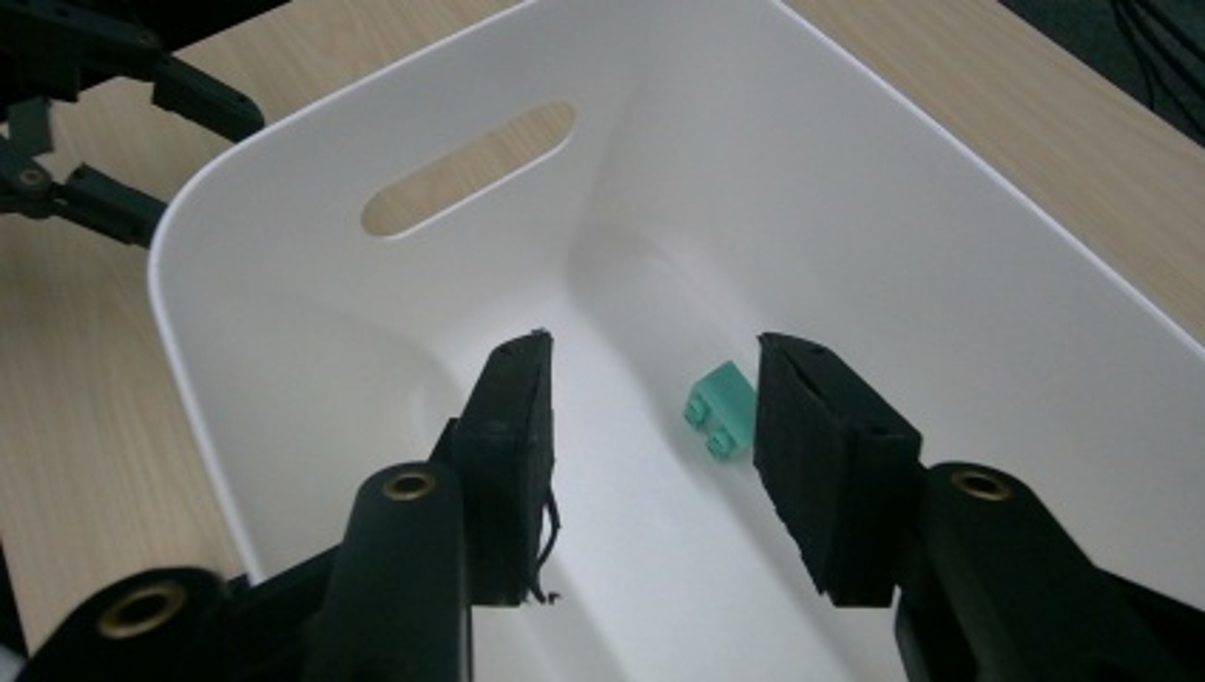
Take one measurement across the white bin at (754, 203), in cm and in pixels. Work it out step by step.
Physical size ≈ 22.0 cm
Opposite edges: (166, 341), (1192, 341)
Size in pixels = 1192 − 166 = 1026 px
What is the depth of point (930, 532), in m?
0.066
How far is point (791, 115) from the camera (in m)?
0.192
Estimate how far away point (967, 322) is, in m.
0.179
